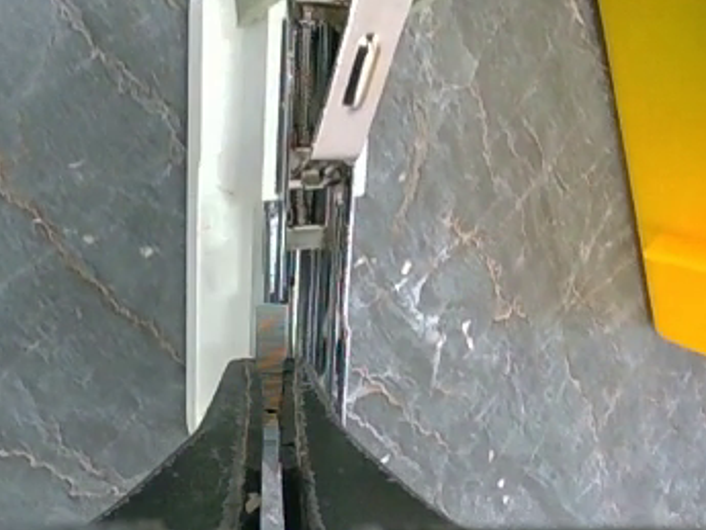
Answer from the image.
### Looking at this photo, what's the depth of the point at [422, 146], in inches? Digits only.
7.8

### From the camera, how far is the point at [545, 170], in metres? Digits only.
0.232

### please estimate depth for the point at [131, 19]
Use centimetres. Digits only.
14.5

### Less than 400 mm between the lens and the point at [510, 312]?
yes

